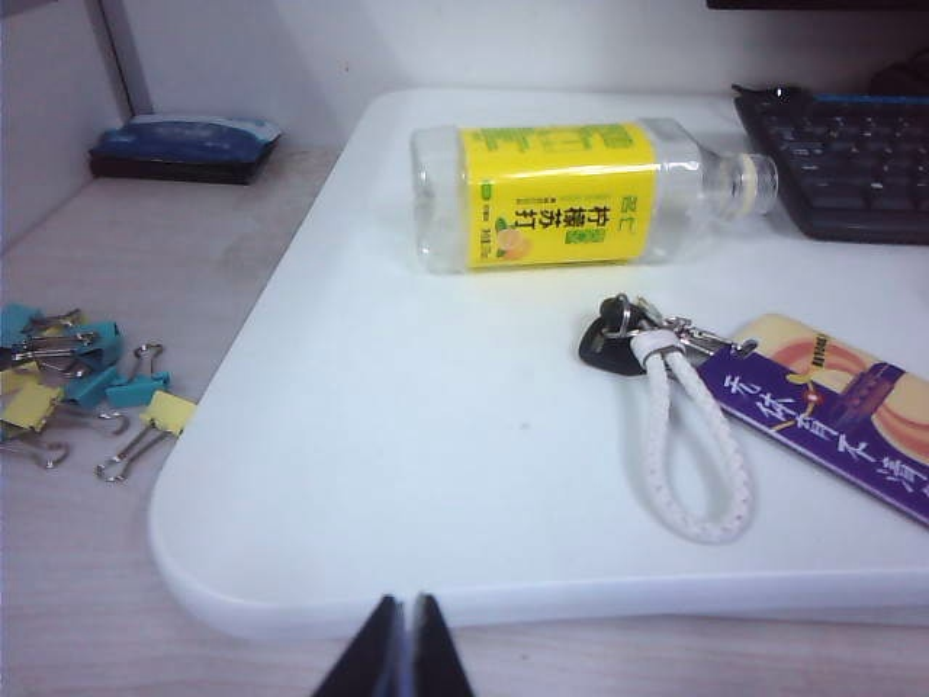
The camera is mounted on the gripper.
Do I correct left or right to get aligned with the teal clip at x=84, y=391?
A) left
B) right
Answer: A) left
fingertips to the yellow clip at x=34, y=402, forward component along the tool axis only?
A) 25 inches
B) 14 inches
C) 45 inches
D) 8 inches
Answer: D) 8 inches
Would a 18 inches advance of the TCP along its approach vector fall short of the teal clip at x=84, y=391?
A) No
B) Yes
Answer: A) No
Left or right: where is the yellow clip at x=34, y=402 relative to the jaws?
A) left
B) right
Answer: A) left
